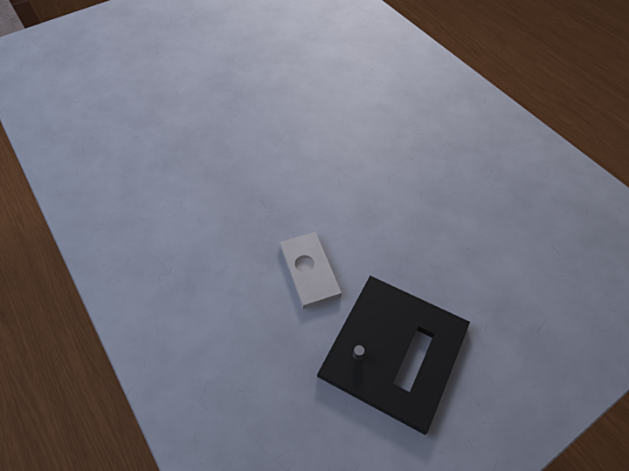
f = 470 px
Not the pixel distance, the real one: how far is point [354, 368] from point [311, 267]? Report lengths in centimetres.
Approx. 14 cm
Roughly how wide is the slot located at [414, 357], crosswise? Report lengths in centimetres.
Approx. 2 cm
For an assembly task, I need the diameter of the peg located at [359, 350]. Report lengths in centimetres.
Approx. 1 cm
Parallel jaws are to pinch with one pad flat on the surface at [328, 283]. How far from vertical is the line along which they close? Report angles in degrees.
Approx. 0°
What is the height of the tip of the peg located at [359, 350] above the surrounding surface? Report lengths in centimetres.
Approx. 2 cm
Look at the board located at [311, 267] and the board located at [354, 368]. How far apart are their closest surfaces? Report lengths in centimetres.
Approx. 2 cm
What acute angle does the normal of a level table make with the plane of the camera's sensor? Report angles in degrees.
Approx. 57°
